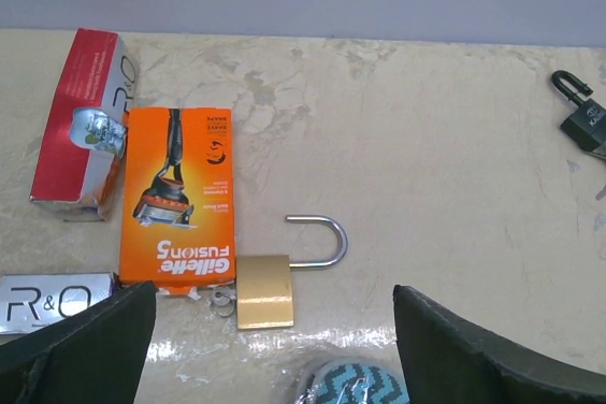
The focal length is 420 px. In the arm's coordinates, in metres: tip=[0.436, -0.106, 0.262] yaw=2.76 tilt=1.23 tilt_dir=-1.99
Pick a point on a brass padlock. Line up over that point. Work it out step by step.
Brass padlock: pixel (263, 298)
Going straight down, the gripper lands at: (250, 356)
Gap right in the image ≈ 0.008 m
Gap up in the image ≈ 0.049 m
Image right, in the arm's axes = (cos(yaw), sin(yaw)) = (cos(2.76), sin(2.76)) = (-0.928, 0.372)
Image up, in the arm's axes = (-sin(yaw), cos(yaw)) = (-0.372, -0.928)
Move = gap right * image right + gap up * image up = 0.008 * (-0.928, 0.372) + 0.049 * (-0.372, -0.928) = (-0.026, -0.042) m
Goal = tip + move = (0.436, -0.106) + (-0.026, -0.042) = (0.410, -0.148) m
Distance to move = sqrt((-0.026)^2 + (-0.042)^2) = 0.049 m
Lined up already (within 0.02 m)? 0.049 >= 0.02, so no
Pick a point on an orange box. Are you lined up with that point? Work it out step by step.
Orange box: pixel (177, 224)
Going straight down, the gripper lands at: (250, 356)
Gap right in the image ≈ -0.071 m
Gap up in the image ≈ 0.112 m
Image right, in the arm's axes = (cos(yaw), sin(yaw)) = (cos(2.76), sin(2.76)) = (-0.928, 0.372)
Image up, in the arm's axes = (-sin(yaw), cos(yaw)) = (-0.372, -0.928)
Move = gap right * image right + gap up * image up = -0.071 * (-0.928, 0.372) + 0.112 * (-0.372, -0.928) = (0.024, -0.130) m
Goal = tip + move = (0.436, -0.106) + (0.024, -0.130) = (0.460, -0.236) m
Distance to move = sqrt(0.024^2 + (-0.130)^2) = 0.132 m
Lined up (within 0.02 m)? 0.132 >= 0.02, so no
